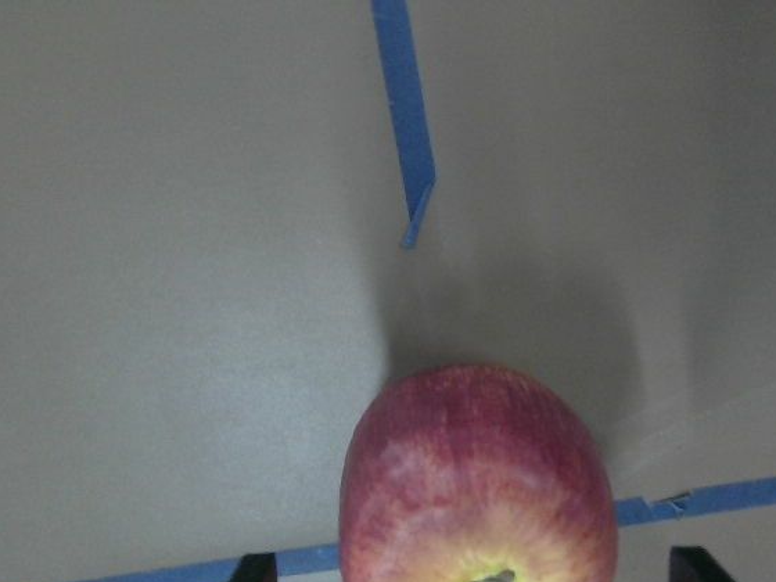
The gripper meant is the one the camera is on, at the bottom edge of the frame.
Is the red apple near 478,516 at a distance of less than 4 centimetres from the tips of the gripper fingers?
yep
